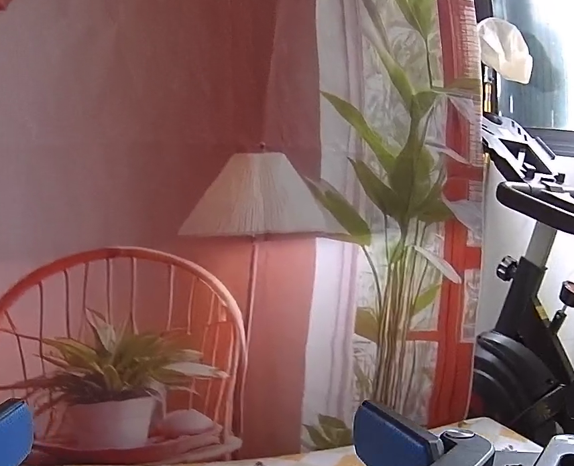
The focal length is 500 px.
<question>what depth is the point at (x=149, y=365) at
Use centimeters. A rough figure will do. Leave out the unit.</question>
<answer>73</answer>
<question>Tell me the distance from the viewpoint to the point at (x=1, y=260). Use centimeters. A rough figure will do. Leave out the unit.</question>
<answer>58</answer>
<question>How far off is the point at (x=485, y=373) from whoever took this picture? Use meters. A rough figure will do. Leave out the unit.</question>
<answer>1.07</answer>
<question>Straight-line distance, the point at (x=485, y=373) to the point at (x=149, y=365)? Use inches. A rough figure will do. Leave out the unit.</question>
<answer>30</answer>
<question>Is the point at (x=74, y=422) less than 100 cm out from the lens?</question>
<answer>Yes.</answer>
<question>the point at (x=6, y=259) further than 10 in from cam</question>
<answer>Yes.</answer>
